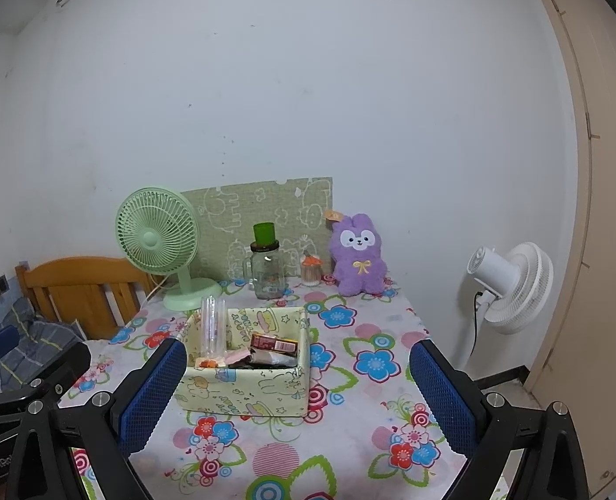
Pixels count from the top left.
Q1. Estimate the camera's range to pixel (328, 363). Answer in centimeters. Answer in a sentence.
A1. The range from the camera to pixel (328, 363) is 43.8 cm.

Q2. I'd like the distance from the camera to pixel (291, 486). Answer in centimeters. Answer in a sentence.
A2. From the viewpoint of this photo, pixel (291, 486) is 22.1 cm away.

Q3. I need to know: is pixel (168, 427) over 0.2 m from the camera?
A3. Yes.

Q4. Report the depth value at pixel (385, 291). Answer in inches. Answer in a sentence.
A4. From the lens, pixel (385, 291) is about 26.6 in away.

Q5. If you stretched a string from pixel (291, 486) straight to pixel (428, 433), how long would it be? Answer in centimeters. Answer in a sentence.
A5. Pixel (428, 433) lies at a distance from pixel (291, 486) of about 19.0 cm.

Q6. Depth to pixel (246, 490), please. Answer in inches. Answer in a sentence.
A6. Measured from the camera, pixel (246, 490) is 8.4 in away.

